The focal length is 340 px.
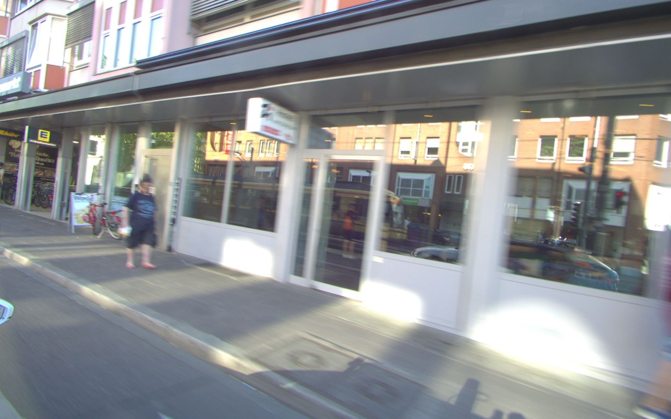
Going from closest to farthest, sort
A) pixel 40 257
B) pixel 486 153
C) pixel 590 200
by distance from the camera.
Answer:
pixel 486 153 → pixel 40 257 → pixel 590 200

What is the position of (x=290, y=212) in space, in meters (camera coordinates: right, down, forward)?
(-0.81, -0.11, 6.06)

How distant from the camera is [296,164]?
6056 millimetres

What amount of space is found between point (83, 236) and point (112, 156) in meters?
2.24

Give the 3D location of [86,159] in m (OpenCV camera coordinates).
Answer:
(-7.60, -1.75, 10.46)

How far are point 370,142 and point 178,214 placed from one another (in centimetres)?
474

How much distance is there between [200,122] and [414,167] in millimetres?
6203

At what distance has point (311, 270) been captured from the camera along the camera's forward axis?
5738mm

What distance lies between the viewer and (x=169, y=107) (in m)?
6.81

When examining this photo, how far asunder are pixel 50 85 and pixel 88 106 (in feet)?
16.6

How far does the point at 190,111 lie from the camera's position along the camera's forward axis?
6995mm

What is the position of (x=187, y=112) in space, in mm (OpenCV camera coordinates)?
(-3040, -2094, 7030)

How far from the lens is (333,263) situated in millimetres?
10738

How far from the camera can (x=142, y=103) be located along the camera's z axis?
23.2 ft

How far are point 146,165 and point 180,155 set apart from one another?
1373 millimetres

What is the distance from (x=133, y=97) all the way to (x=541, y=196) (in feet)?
37.3

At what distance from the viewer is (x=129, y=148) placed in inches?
454

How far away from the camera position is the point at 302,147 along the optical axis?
6062 mm

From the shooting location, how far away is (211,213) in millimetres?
8615

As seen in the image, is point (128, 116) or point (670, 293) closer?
point (670, 293)

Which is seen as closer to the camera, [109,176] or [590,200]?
[109,176]

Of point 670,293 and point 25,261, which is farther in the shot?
point 25,261

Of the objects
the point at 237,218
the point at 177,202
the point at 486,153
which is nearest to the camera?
the point at 486,153
